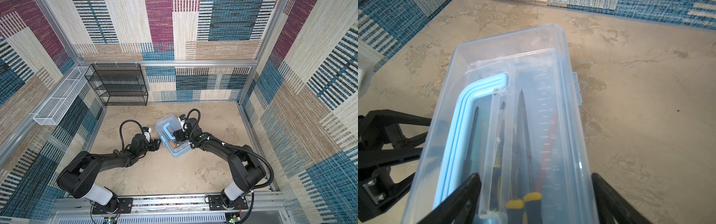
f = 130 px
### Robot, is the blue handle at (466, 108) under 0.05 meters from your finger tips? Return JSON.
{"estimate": false}

